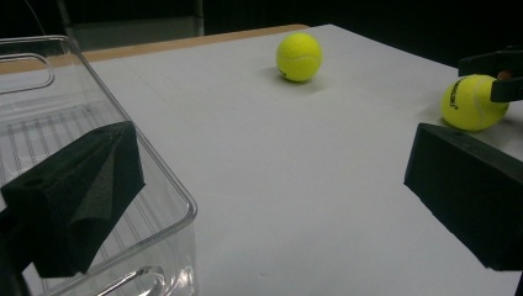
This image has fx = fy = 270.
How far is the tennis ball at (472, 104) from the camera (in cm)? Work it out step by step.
Physical size ~ 6.2 cm
Edges: (459, 81), (485, 127)
Size in pixels = sqrt((485 - 459)**2 + (127 - 81)**2) = 53 px
Depth = focal length * physical size / size in pixels = 270 * 6.2 / 53 = 31.6 cm
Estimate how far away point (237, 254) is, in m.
0.18
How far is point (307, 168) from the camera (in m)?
0.25
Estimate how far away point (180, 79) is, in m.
0.37
